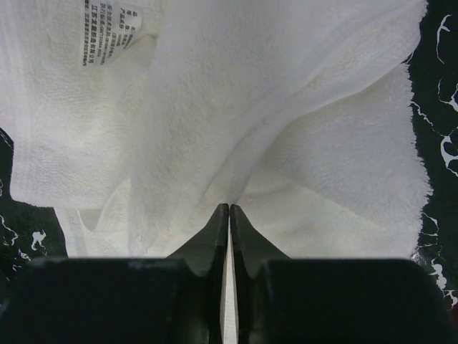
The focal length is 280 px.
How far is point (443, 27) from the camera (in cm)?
16.9
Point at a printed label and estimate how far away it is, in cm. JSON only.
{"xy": [111, 23], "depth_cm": 12.2}
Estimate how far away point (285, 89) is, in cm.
13.2
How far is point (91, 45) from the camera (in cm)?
12.5
